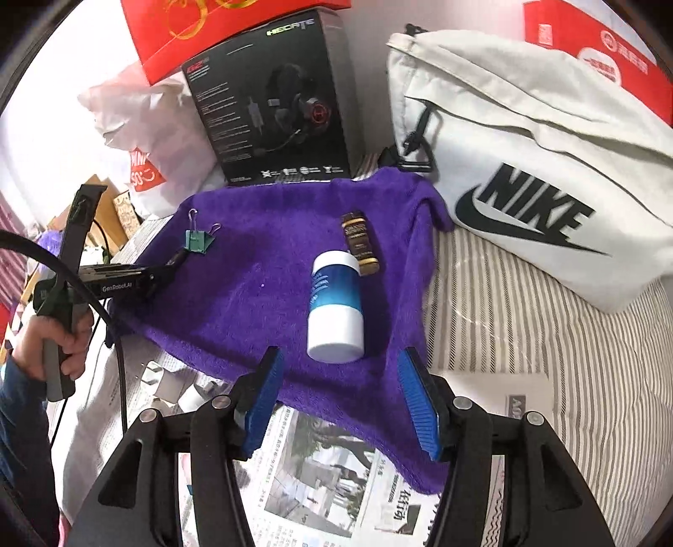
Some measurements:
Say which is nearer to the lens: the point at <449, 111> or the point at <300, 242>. the point at <449, 111>
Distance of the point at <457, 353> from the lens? 16.6 centimetres
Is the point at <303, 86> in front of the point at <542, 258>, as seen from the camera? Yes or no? no
